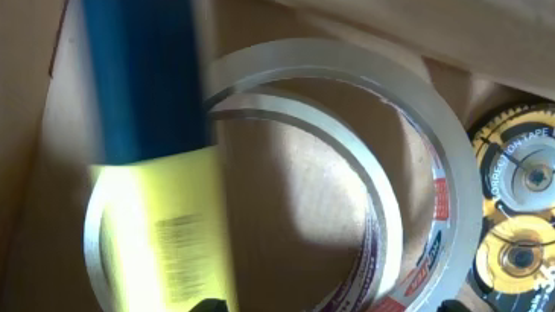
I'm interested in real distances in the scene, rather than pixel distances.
The distance of pixel (364, 213) from pixel (228, 128) is about 5.3 centimetres.
Pixel (459, 145) sits 12.1 centimetres from the camera.
Between pixel (228, 128) and pixel (209, 311), the one that comes first in depth is pixel (209, 311).
In camera coordinates, pixel (364, 213) has a depth of 16.4 centimetres.
The distance between the lens and pixel (110, 151) is 10.7 centimetres.
